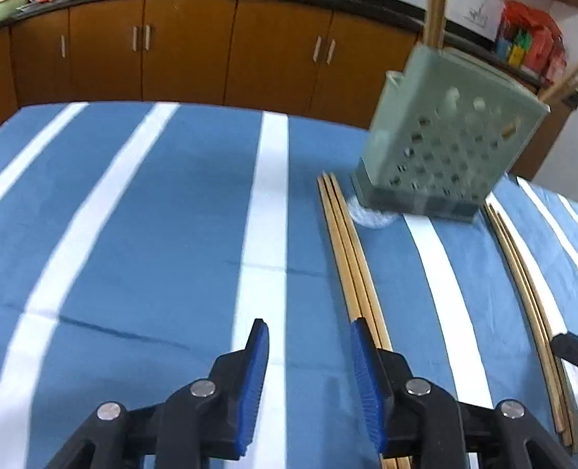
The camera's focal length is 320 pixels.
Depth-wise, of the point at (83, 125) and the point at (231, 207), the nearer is the point at (231, 207).
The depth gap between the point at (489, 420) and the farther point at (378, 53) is 41.9 inches.
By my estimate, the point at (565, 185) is 52.0 inches from the camera.
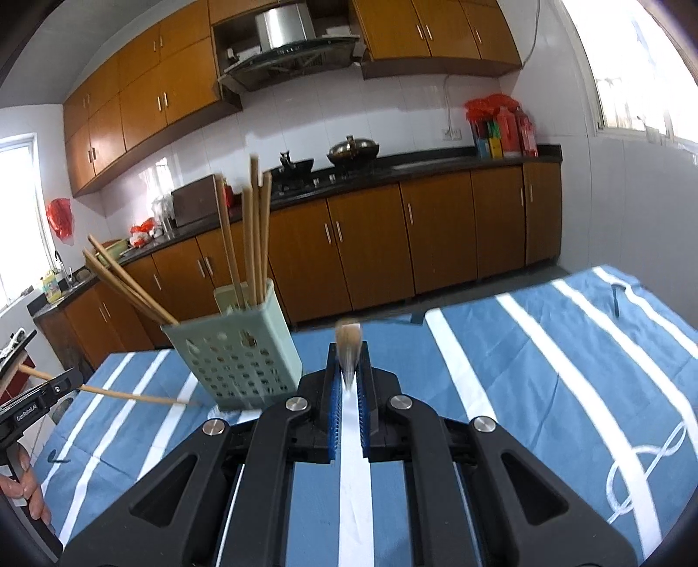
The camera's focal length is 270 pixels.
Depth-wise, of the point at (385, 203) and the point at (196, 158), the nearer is the point at (385, 203).
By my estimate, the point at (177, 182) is 64.5 inches from the camera.
